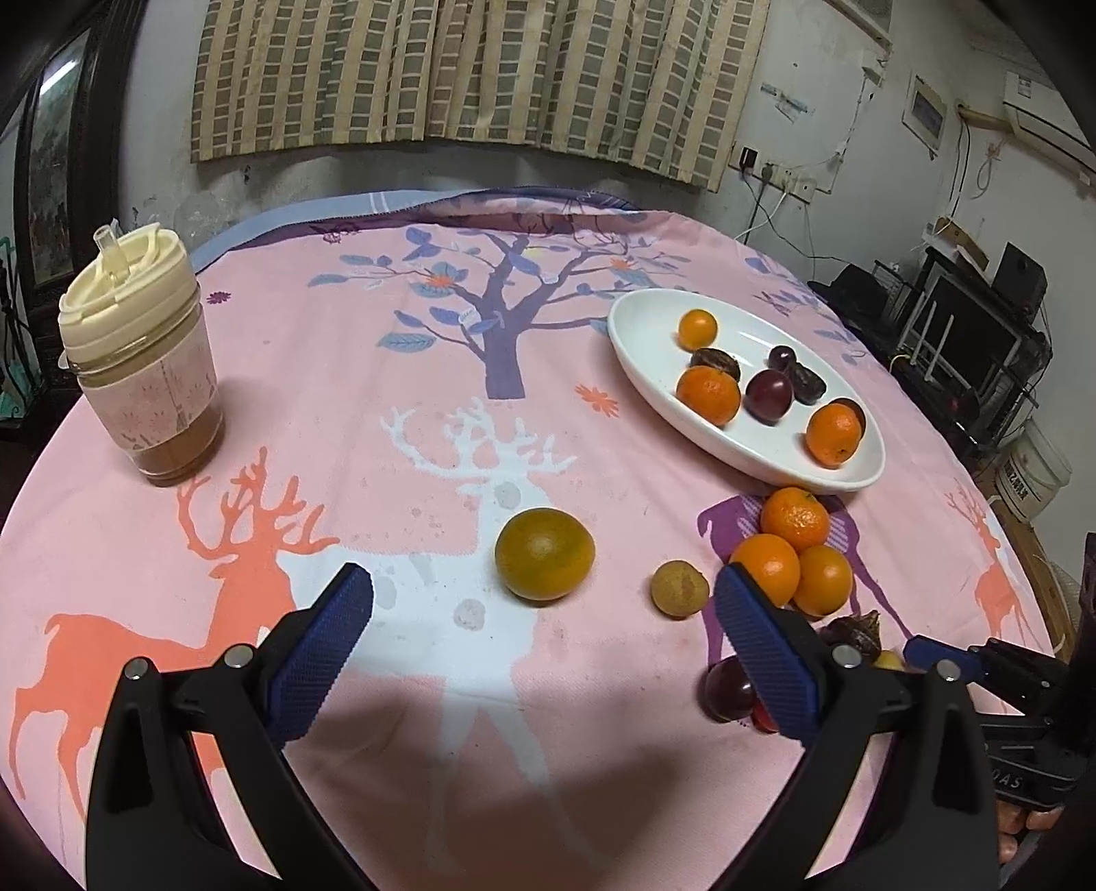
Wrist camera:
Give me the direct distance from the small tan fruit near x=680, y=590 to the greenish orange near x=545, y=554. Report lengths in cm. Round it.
6

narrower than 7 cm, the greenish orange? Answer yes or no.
Yes

